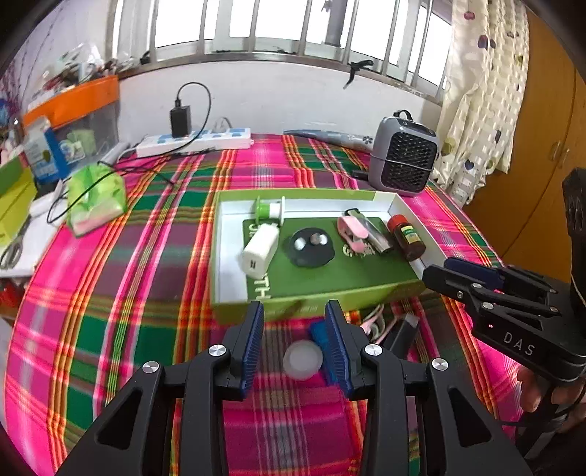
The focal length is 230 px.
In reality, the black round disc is 2 inches wide.
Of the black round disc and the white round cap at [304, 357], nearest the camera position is the white round cap.
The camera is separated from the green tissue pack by 8 inches.
